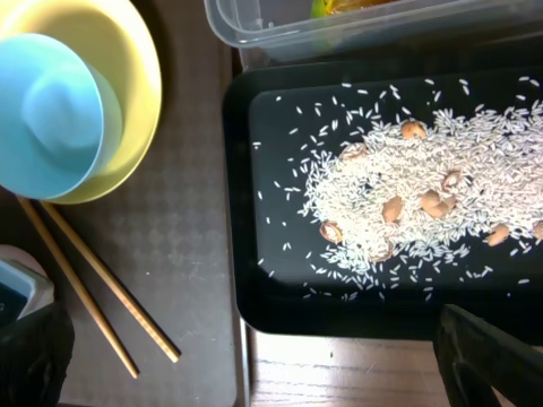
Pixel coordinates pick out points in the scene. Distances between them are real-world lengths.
| distance pixel (95,332) to pixel (454,129) | 35 centimeters |
| depth of pixel (66,197) | 31 centimeters |
| pixel (95,332) minus pixel (454,248) depth | 6 centimeters |
| pixel (510,165) depth | 26 centimeters |
| less depth (pixel (517,40) vs pixel (441,296)) | pixel (517,40) |
| real distance pixel (441,296) to pixel (517,40) | 18 centimeters |
| pixel (454,129) depth from viewpoint | 26 centimeters |
